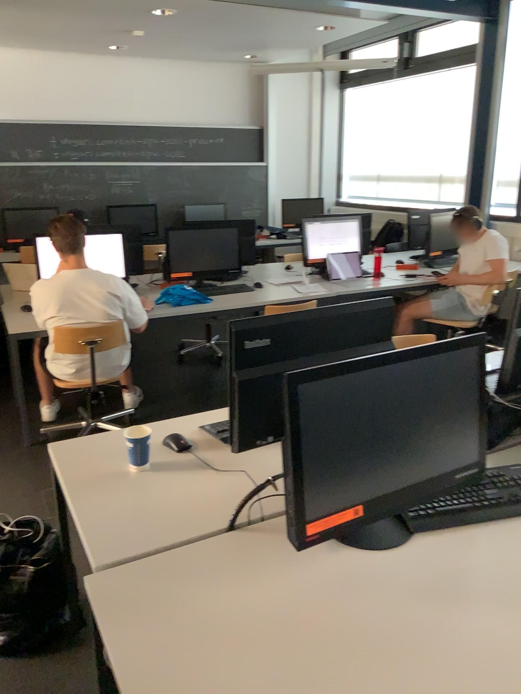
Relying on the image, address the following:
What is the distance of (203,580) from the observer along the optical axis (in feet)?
4.09

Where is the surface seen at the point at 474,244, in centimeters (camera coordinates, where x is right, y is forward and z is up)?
(161, 433, 71)

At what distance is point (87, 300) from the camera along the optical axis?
10.0ft

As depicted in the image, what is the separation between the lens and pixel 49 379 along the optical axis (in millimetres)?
3326

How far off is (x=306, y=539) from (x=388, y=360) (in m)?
0.43

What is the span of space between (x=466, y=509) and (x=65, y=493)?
41.8 inches

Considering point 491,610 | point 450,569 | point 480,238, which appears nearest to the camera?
point 491,610

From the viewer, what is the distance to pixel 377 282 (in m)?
4.47

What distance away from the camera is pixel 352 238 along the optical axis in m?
4.84

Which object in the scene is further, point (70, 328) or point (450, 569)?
point (70, 328)

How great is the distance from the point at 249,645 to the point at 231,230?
12.8 ft

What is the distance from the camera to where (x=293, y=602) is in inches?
46.6

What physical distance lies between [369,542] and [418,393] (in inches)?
14.5

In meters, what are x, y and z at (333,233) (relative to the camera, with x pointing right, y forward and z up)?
(0.61, 4.74, 0.87)

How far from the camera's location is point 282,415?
120 centimetres

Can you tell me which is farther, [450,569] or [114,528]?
[114,528]

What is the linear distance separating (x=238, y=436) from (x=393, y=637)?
702 millimetres

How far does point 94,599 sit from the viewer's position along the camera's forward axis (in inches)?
46.5

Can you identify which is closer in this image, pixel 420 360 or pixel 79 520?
pixel 420 360

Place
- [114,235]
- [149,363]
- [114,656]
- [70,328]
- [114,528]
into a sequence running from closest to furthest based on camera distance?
1. [114,656]
2. [114,528]
3. [70,328]
4. [114,235]
5. [149,363]

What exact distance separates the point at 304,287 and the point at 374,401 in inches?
121

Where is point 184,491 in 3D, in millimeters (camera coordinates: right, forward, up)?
(-208, 1604, -420)

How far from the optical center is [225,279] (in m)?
4.39
